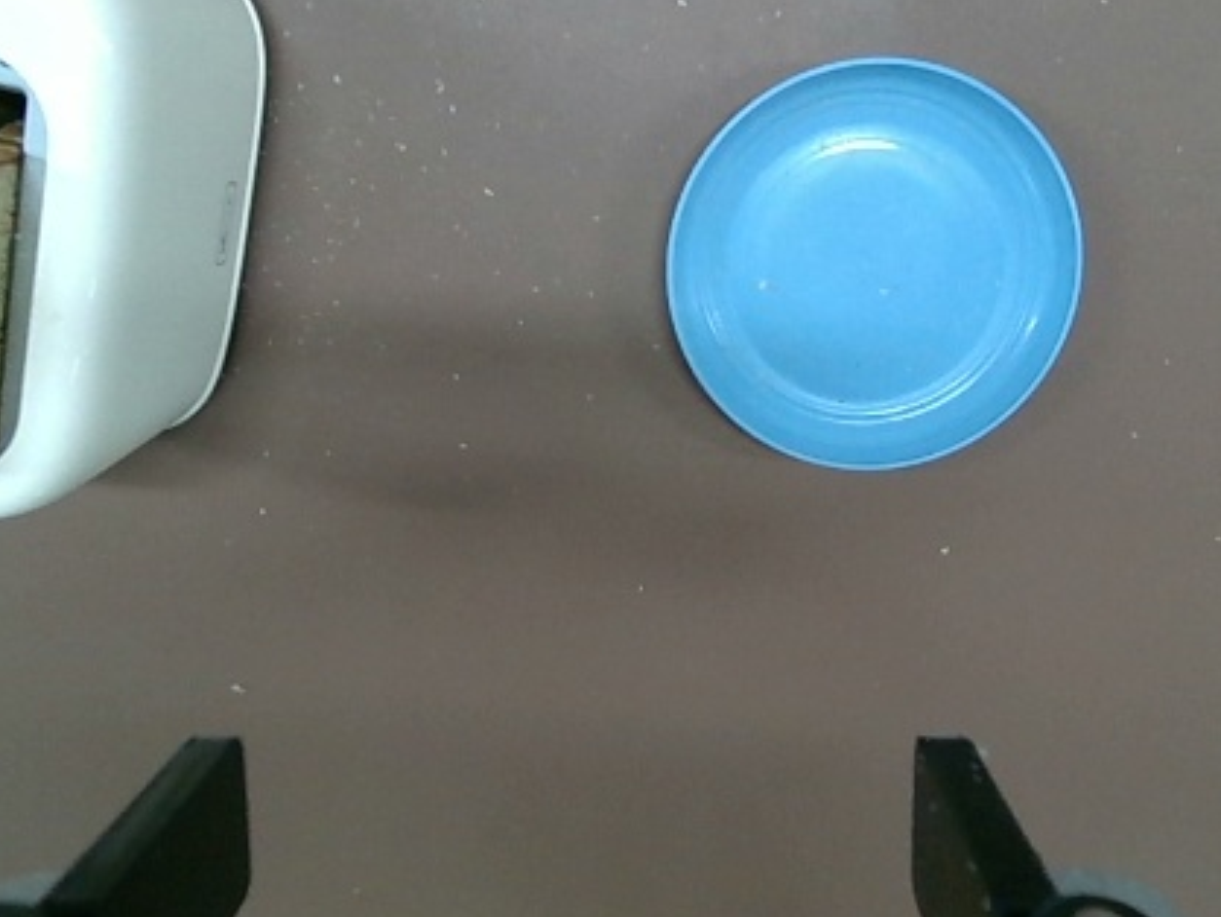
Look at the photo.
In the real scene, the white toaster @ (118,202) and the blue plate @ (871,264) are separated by 13.2 inches, point to point.
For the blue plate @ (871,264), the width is 7.9 inches.
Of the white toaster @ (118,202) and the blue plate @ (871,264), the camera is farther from the blue plate.
